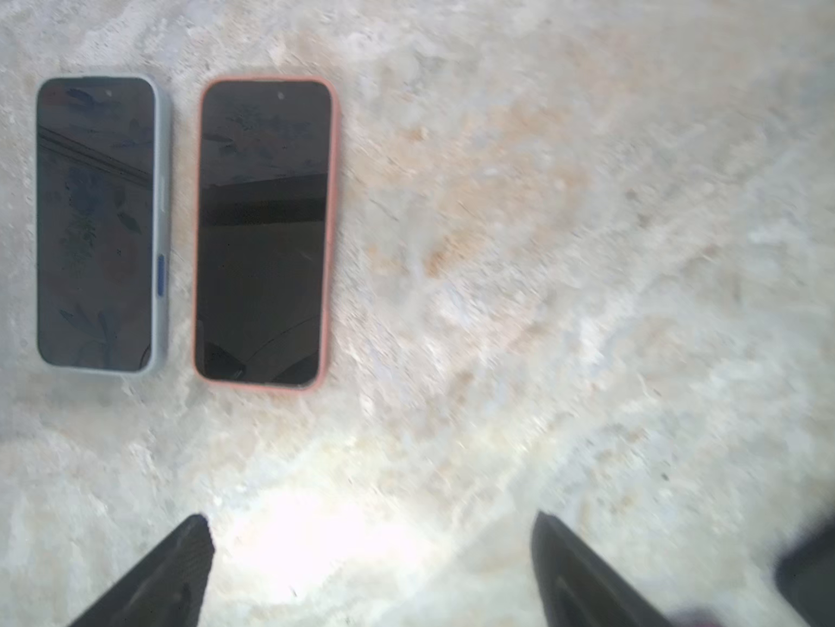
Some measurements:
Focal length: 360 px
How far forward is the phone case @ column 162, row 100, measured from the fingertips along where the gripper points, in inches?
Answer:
~6.4 inches
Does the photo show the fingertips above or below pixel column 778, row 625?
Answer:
above
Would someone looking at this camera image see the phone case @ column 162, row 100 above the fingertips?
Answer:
yes
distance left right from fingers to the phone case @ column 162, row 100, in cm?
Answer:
left 10.8 centimeters
